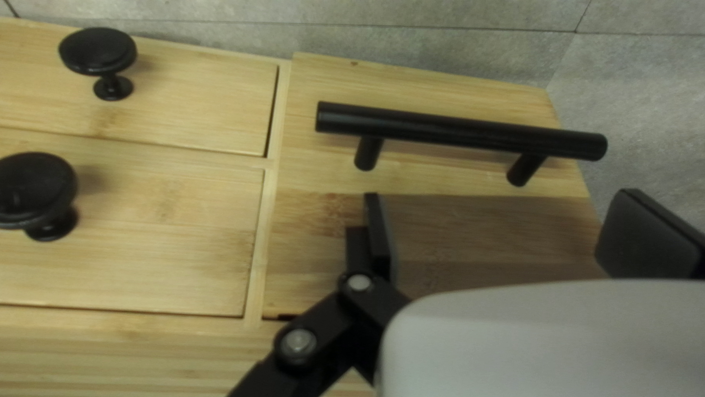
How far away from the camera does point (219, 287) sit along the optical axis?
140mm

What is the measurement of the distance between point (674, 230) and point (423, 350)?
99 mm

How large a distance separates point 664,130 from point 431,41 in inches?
7.39

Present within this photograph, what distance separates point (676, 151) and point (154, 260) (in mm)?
356

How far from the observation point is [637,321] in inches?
2.90

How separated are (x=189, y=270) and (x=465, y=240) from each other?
0.11 metres

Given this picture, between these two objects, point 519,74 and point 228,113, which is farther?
point 519,74

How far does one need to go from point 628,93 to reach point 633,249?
0.546 feet

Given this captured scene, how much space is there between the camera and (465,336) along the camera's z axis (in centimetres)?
7.3

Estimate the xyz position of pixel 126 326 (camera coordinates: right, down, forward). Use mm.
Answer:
(-72, 41, 128)

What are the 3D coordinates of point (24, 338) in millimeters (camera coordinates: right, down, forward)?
(-105, 44, 127)

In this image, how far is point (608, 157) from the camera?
0.30 m

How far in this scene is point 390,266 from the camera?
0.374 feet

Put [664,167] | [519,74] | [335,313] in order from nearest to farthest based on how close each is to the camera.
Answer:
[335,313]
[519,74]
[664,167]

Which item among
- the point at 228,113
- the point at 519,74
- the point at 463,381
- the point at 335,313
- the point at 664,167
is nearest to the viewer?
the point at 463,381

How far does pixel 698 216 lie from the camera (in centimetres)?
37.3

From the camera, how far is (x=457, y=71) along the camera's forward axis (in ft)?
0.80

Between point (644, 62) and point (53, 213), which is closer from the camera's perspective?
point (53, 213)

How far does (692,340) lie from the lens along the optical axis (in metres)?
0.07

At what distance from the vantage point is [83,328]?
126 millimetres

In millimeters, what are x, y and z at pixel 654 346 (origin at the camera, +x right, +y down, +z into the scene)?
(53, 25, 69)

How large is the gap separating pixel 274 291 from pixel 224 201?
46 millimetres

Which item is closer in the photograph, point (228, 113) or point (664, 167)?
point (228, 113)
